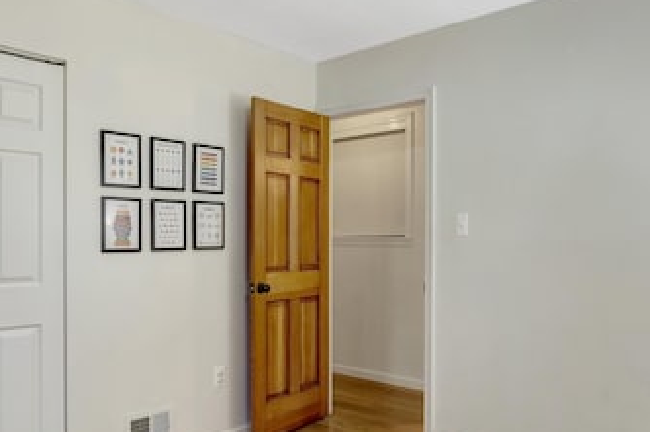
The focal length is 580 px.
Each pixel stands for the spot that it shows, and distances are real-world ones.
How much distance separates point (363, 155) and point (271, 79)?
1.65 meters

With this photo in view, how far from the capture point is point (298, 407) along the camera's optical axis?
3572 millimetres

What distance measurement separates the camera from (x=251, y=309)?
10.8ft

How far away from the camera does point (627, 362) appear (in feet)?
9.07

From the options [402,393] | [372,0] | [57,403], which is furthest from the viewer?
[402,393]

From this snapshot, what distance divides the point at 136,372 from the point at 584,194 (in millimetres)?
2407

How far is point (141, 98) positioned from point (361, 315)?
286cm

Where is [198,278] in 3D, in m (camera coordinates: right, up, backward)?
(-0.72, -0.36, -3.20)

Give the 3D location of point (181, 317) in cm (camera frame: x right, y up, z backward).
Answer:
(-80, -57, -309)

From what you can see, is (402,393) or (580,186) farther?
(402,393)

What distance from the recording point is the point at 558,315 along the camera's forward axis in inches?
117

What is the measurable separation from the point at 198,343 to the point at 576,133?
225cm

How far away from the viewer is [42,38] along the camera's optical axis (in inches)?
101

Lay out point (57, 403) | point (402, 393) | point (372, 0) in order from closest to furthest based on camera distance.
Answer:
point (57, 403), point (372, 0), point (402, 393)

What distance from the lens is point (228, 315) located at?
3.36m

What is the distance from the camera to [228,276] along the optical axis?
3.37m

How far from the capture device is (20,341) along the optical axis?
244cm

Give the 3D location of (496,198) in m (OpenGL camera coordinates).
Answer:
(0.91, 0.09, -3.20)

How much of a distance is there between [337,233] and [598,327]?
274cm

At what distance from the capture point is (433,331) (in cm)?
337

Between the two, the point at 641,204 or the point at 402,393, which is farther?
the point at 402,393

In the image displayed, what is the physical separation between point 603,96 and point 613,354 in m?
1.22

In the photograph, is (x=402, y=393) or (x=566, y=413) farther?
(x=402, y=393)
